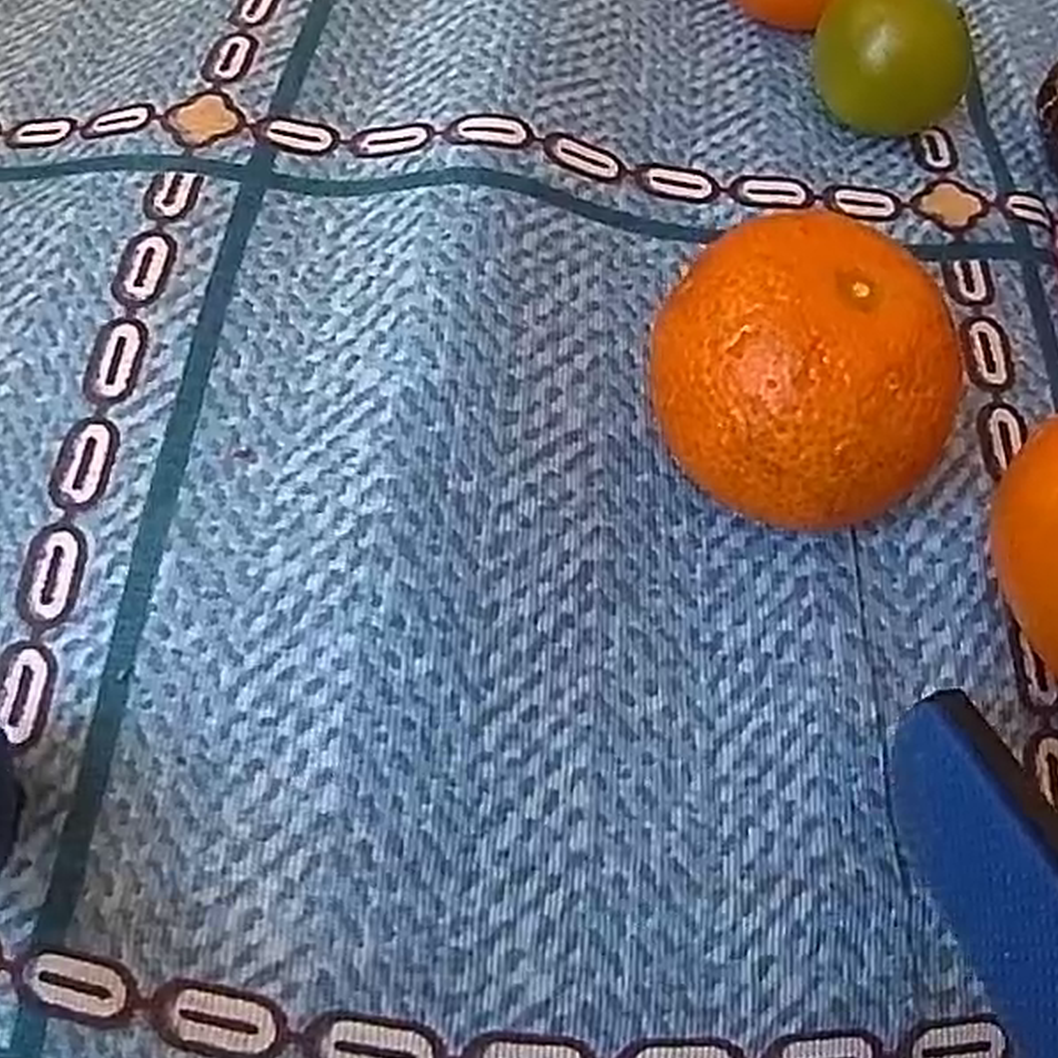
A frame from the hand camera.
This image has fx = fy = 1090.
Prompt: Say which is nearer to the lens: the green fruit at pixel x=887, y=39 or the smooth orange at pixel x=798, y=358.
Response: smooth orange

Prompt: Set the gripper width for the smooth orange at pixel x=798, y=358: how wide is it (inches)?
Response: 1.5

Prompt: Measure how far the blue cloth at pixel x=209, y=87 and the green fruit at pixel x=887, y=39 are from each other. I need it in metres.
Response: 0.114

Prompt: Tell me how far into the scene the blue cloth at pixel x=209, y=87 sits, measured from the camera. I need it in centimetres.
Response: 17.6

